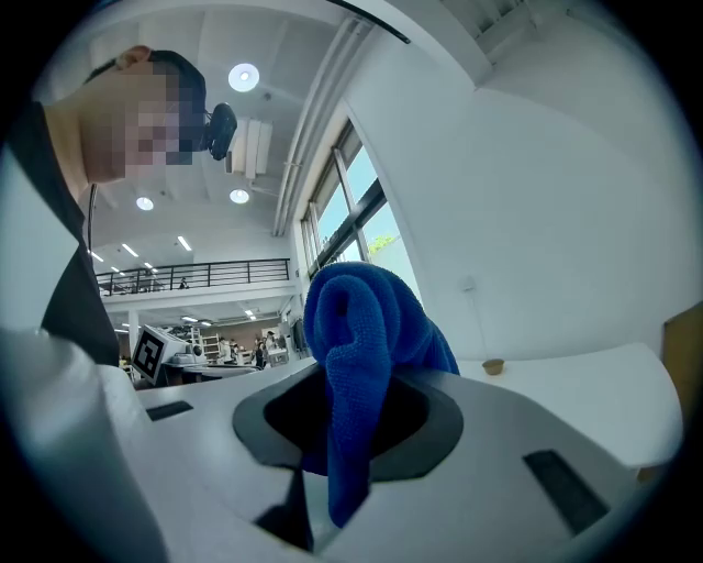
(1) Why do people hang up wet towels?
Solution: Hanging them lets air reach more of the fabric, so they dry faster and don't turn musty.
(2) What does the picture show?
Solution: A fisheye view of a blue towel at a gripper, with a person leaning in on the left, inside a bright white room with tall windows and a balcony.
(3) What's the depth to point (395,269)? Tell me briefly.
Solution: Around 1.90 meters.
(4) Is point (264,269) nearer than 8 meters to the camera or not? Reply YES or NO.
Solution: YES
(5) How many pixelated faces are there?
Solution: There is one pixelated face.
(6) I'm trying to tell which is farther from the camera, point (444,235) or point (282,289). Answer in a sentence.
Solution: It's point (282,289).
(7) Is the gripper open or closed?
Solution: Closed on something
(8) Answer this for the image: the cloth seen at (357,341) closer to the camera than the bowl seen at (492,365)? Reply YES or NO.
Solution: YES
